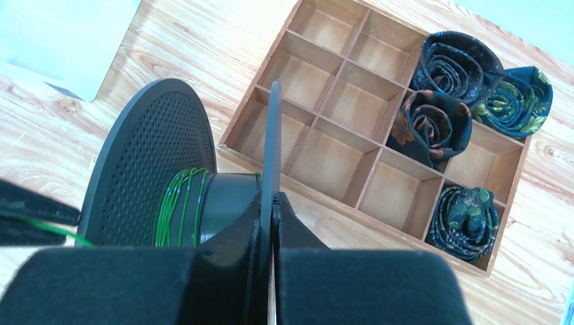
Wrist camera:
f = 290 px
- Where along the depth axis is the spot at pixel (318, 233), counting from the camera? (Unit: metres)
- Roughly 0.367 m.
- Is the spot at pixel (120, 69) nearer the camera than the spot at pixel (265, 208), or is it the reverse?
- The spot at pixel (265, 208).
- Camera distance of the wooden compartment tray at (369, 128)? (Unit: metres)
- Roughly 0.396 m.
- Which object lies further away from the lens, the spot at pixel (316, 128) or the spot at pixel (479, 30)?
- The spot at pixel (479, 30).
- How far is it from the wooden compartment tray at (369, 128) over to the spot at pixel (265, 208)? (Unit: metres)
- Roughly 0.321 m.
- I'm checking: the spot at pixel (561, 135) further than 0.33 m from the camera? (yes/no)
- Yes.
